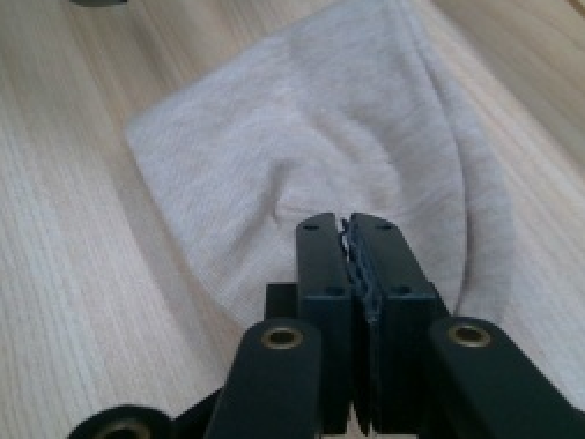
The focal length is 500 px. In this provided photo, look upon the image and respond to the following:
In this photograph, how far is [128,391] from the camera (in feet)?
0.424

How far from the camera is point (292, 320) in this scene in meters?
0.066

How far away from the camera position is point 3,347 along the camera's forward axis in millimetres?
136

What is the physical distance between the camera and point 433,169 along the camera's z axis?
111 mm

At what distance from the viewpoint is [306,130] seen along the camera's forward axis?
127 millimetres

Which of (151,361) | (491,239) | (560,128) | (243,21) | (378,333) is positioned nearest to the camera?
(378,333)

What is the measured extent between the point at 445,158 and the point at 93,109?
117 mm

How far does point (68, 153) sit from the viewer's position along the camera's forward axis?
0.160 meters

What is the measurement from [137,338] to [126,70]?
3.64 inches

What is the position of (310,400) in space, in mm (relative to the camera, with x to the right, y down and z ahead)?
(2, 19, 53)

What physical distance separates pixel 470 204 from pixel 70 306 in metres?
0.108

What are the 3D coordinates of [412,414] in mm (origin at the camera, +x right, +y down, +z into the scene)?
(17, 27, 68)

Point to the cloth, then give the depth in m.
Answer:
(320,125), 0.127 m

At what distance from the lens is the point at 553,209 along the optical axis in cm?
14.4

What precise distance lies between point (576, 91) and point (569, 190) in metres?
0.037

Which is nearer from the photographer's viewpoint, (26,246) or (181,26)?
(26,246)

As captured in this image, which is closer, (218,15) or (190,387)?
(190,387)

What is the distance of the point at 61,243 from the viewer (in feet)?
0.484
